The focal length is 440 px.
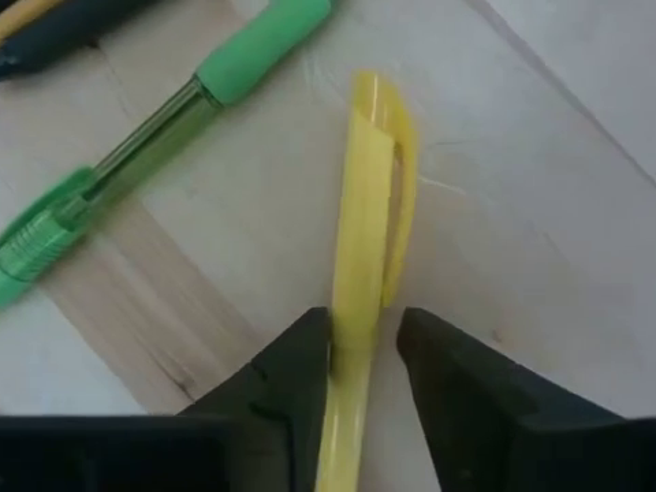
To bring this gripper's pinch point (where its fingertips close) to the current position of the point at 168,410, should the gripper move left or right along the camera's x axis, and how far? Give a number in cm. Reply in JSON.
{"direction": "left", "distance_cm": 5.0}

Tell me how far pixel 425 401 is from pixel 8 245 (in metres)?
0.102

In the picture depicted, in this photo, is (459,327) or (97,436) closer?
(97,436)

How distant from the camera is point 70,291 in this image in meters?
0.110

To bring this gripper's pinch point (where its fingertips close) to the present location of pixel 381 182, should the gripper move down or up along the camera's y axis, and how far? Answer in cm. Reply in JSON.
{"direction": "up", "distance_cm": 3.4}

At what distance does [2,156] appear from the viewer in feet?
0.361

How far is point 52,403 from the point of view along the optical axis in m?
0.112

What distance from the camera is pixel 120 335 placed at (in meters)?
0.110

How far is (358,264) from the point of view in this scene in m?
0.096

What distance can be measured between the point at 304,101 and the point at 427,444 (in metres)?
0.084

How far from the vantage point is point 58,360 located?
4.39 inches

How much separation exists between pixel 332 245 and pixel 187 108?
4.6 cm

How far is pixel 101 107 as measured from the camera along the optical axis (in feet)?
0.350

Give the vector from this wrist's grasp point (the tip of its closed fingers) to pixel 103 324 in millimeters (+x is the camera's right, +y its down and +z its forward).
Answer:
(-66, 0, 1)

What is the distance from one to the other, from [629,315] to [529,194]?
0.035m

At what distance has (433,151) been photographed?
0.100 metres

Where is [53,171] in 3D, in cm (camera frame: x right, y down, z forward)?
(-6.8, -1.8, 10.9)

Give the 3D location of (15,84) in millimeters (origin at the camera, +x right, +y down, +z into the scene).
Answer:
(-77, -40, 108)

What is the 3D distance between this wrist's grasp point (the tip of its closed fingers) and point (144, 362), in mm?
57

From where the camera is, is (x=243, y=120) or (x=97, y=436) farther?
(x=243, y=120)

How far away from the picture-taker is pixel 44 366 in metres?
0.112

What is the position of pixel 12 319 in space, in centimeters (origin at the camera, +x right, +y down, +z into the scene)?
(-8.1, 1.9, 11.2)

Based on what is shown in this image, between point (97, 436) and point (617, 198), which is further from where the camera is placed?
point (617, 198)

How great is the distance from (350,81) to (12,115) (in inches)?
3.30
